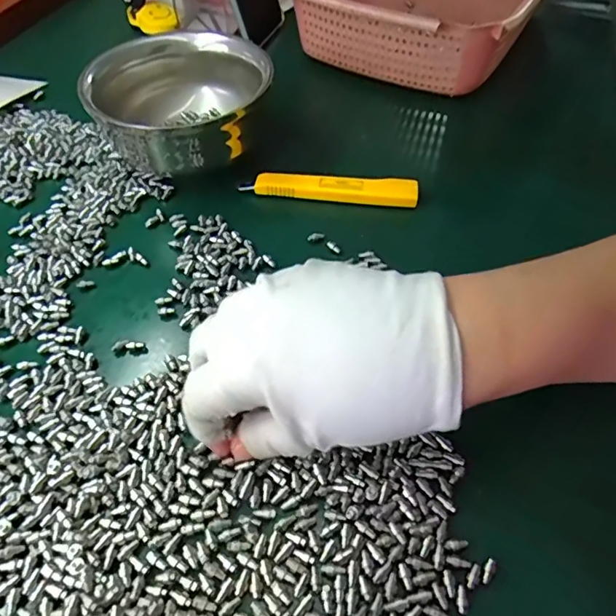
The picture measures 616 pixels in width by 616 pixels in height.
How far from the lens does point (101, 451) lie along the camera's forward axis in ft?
0.78

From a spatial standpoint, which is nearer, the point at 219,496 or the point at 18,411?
the point at 219,496

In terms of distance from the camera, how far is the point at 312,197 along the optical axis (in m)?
0.35

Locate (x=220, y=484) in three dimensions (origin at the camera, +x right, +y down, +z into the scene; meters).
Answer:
(-0.040, 0.081, 0.229)

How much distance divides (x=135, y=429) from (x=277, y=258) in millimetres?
134

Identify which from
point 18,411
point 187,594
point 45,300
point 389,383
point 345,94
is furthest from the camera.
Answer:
point 345,94

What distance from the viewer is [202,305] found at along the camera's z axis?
0.29m

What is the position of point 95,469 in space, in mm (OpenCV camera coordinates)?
(-99, 75, 233)

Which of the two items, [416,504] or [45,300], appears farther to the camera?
[45,300]

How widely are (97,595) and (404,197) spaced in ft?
0.92

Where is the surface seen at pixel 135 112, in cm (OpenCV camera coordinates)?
(-12.4, -14.0, 35.8)

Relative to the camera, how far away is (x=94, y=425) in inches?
9.77

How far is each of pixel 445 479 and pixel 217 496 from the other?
0.10m

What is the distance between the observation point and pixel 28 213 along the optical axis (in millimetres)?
344

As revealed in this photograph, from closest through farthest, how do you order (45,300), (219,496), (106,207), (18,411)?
(219,496) → (18,411) → (45,300) → (106,207)

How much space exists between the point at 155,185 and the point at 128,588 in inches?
10.25

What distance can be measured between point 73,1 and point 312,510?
61.7cm

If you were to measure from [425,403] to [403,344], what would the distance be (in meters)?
0.02

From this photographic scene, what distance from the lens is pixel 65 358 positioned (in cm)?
27.3

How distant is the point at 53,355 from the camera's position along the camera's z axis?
0.897 ft

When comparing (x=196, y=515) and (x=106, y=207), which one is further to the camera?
(x=106, y=207)

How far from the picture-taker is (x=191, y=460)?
23.6 cm

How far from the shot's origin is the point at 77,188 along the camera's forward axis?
1.181 feet
